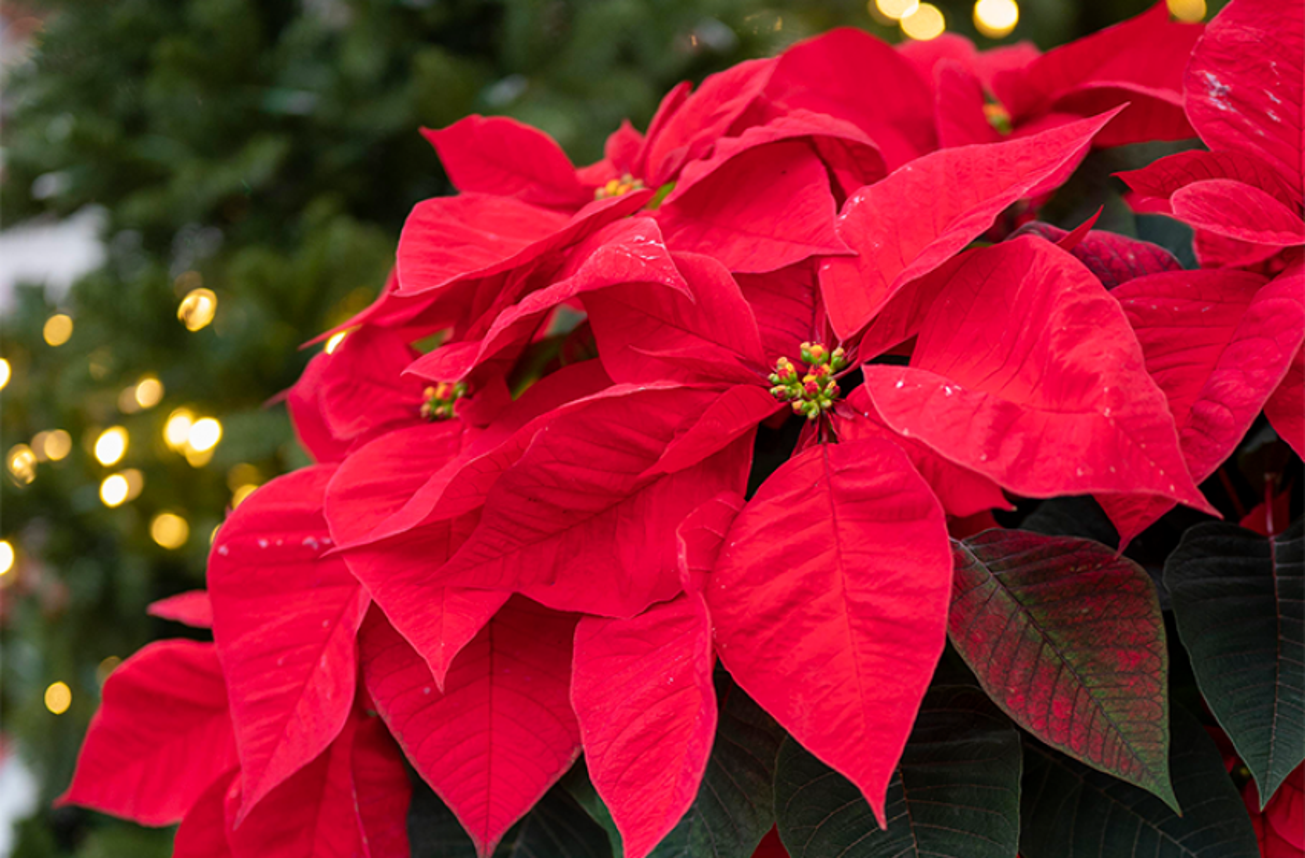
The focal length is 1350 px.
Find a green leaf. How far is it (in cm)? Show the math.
Position in the image: (1068, 647)
Opposite edges: (979, 533), (1175, 806)
Span in the image = √((1175 - 979)² + (806 - 533)²) = 336 px
True span ≈ 10.7 cm
Distance from the camera = focal length · true span / span in the image = 1350 · 10.7 / 336 = 43.0 cm
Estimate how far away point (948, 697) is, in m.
0.468
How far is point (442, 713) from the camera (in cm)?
47.6
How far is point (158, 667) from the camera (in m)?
0.572
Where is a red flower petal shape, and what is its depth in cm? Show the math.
Position in the image: (838, 604)
Opposite edges: (834, 445), (880, 821)
Span in the image = √((880 - 834)² + (821 - 445)²) = 379 px
True span ≈ 11.3 cm
Distance from the camera = focal length · true span / span in the image = 1350 · 11.3 / 379 = 40.3 cm
